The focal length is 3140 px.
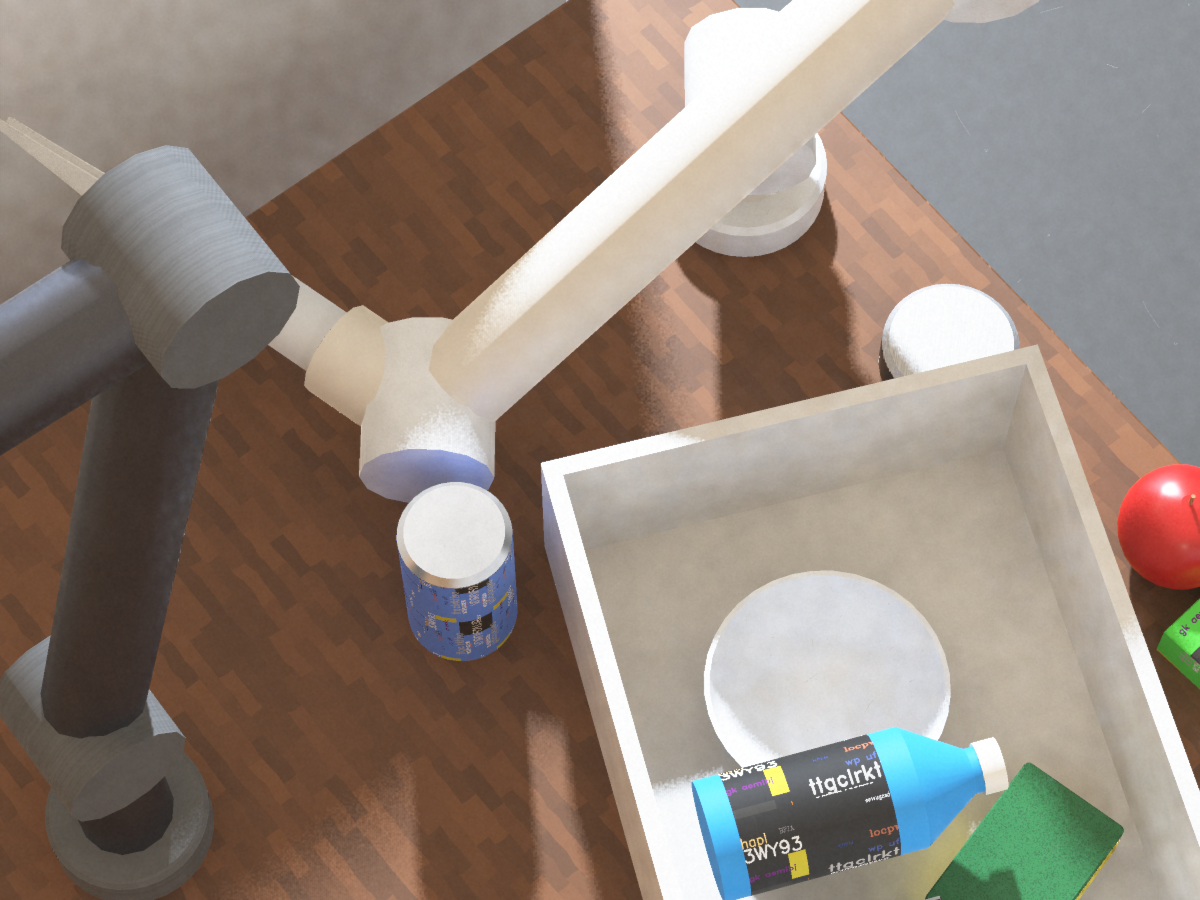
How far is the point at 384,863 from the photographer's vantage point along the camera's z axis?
5.993 ft

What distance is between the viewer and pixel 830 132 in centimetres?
203.6

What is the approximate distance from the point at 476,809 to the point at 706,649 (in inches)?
6.64

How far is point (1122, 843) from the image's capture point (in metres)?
1.828

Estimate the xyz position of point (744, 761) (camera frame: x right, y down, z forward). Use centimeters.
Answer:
(8.3, 17.9, 180.6)

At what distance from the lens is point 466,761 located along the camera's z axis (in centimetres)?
185.3

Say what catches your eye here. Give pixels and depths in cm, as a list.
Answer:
- can (458, 570): 177.3 cm
- bowl (822, 667): 187.1 cm

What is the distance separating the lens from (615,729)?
5.697ft

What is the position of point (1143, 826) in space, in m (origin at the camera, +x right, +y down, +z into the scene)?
(0.314, 0.218, 1.815)

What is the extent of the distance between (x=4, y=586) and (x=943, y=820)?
58.8 cm

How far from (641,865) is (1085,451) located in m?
0.397

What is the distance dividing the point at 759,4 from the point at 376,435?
50.26 inches

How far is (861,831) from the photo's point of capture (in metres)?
1.722

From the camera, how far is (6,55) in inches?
76.25

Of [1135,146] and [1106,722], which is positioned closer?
[1106,722]

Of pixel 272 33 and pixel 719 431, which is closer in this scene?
pixel 719 431

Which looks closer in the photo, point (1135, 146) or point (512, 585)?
point (512, 585)

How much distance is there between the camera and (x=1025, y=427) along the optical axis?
1.868 meters
